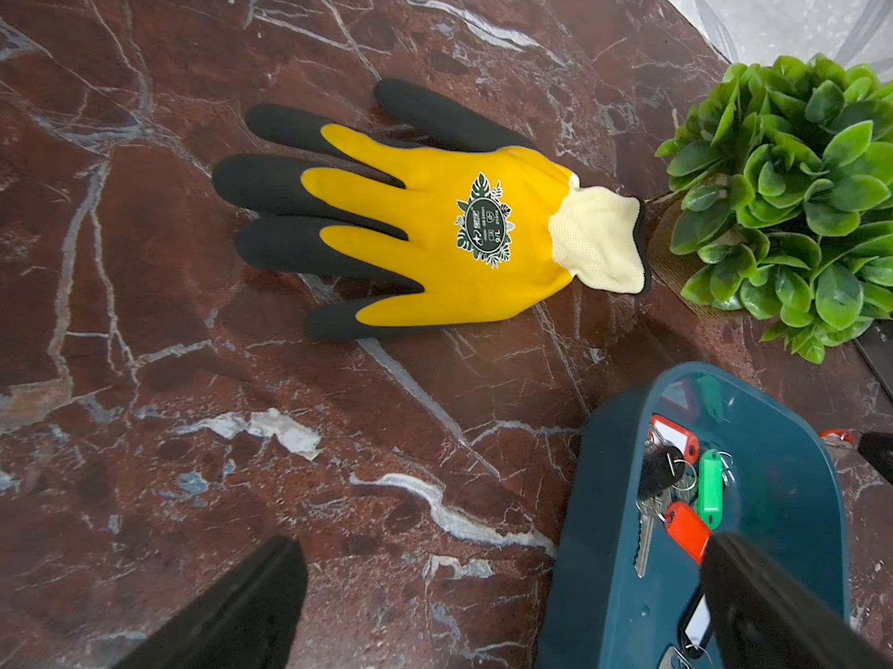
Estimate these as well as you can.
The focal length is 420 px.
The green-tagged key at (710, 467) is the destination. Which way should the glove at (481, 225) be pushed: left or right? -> right
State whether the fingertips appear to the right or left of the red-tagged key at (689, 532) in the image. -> left
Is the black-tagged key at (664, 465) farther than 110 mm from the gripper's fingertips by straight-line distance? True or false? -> true
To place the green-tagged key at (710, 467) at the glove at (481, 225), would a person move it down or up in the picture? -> up
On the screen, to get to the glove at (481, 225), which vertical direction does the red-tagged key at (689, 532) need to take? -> up
